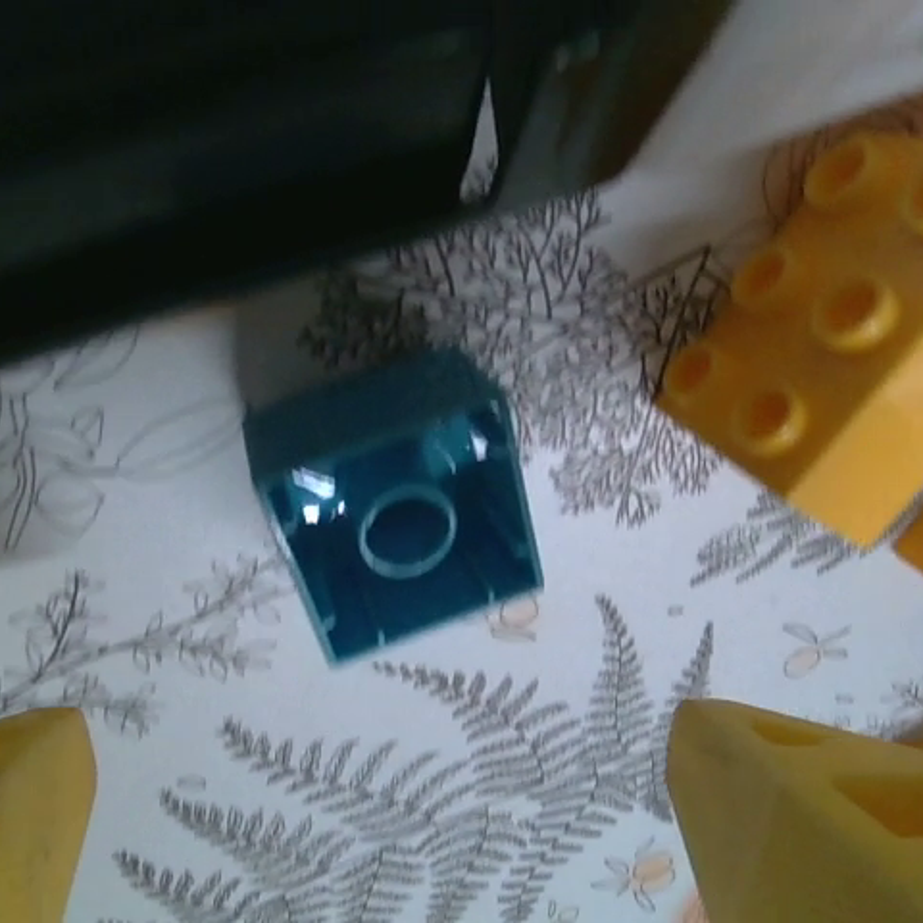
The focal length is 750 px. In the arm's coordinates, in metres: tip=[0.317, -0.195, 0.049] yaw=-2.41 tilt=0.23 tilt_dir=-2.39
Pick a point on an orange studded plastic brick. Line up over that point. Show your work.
Orange studded plastic brick: at (831, 356)
Where the gripper would land: (361, 678)
Offset right in the picture ≈ 0.061 m
Offset up in the picture ≈ 0.042 m
Picture right, in the arm's axes = (cos(yaw), sin(yaw)) = (cos(-2.41), sin(-2.41)) = (-0.744, -0.668)
Picture up, in the arm's axes = (-sin(yaw), cos(yaw)) = (0.668, -0.744)
Move = offset right * picture right + offset up * picture up = 0.061 * (-0.744, -0.668) + 0.042 * (0.668, -0.744) = (-0.017, -0.072) m
Target = tip + move = (0.317, -0.195) + (-0.017, -0.072) = (0.300, -0.267) m
Length of the move = sqrt((-0.017)^2 + (-0.072)^2) = 0.074 m
Lined up to begin with (within 0.02 m)? 0.074 >= 0.02, so no
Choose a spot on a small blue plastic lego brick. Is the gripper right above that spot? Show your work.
Small blue plastic lego brick: at (395, 504)
Where the gripper would land: (361, 678)
Offset right in the picture ≈ 0.006 m
Offset up in the picture ≈ 0.024 m
Picture right, in the arm's axes = (cos(yaw), sin(yaw)) = (cos(-2.41), sin(-2.41)) = (-0.744, -0.668)
Picture up, in the arm's axes = (-sin(yaw), cos(yaw)) = (0.668, -0.744)
Move = offset right * picture right + offset up * picture up = 0.006 * (-0.744, -0.668) + 0.024 * (0.668, -0.744) = (0.012, -0.022) m
Target = tip + move = (0.317, -0.195) + (0.012, -0.022) = (0.329, -0.217) m
Length of the move = sqrt(0.012^2 + (-0.022)^2) = 0.025 m
Lined up (within 0.02 m)? 0.025 >= 0.02, so no
